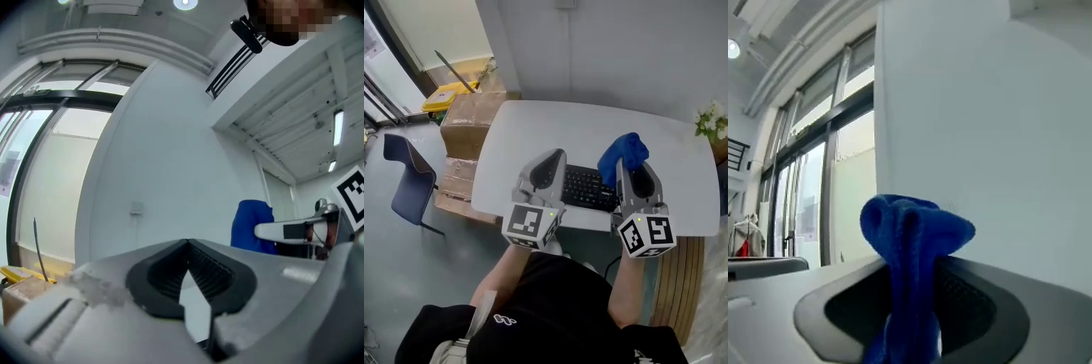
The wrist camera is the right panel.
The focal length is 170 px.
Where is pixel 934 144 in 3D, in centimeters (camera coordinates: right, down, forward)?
(12.5, -19.4, 85.2)

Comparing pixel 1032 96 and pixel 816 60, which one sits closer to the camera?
pixel 1032 96

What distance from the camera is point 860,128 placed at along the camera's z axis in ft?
5.840

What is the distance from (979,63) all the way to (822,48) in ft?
11.733

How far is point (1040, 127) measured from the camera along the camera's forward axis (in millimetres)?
598

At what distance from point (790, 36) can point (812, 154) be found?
9.357 feet

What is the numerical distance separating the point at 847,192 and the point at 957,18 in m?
1.851

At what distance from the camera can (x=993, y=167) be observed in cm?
67.9

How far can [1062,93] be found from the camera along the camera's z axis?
1.824 feet

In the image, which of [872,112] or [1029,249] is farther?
[872,112]

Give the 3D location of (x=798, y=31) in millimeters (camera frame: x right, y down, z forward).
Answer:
(-2314, -2989, 2295)

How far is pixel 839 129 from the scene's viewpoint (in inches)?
79.14

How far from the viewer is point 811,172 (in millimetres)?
2076

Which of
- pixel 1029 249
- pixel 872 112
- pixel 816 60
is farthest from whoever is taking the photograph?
pixel 816 60

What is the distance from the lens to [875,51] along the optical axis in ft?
4.639

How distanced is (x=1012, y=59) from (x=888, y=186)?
39.78 inches

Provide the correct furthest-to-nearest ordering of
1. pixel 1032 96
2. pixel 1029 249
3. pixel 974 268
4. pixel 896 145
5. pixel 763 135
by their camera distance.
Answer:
pixel 763 135 → pixel 896 145 → pixel 1032 96 → pixel 1029 249 → pixel 974 268

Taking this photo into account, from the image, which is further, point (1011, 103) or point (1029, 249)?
point (1011, 103)

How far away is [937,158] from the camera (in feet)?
2.704

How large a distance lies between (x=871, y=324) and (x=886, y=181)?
880 mm

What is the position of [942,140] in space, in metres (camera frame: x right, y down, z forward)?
(0.168, -0.213, 0.831)

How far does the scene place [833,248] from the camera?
155.7cm

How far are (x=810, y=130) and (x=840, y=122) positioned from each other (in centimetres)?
60.1
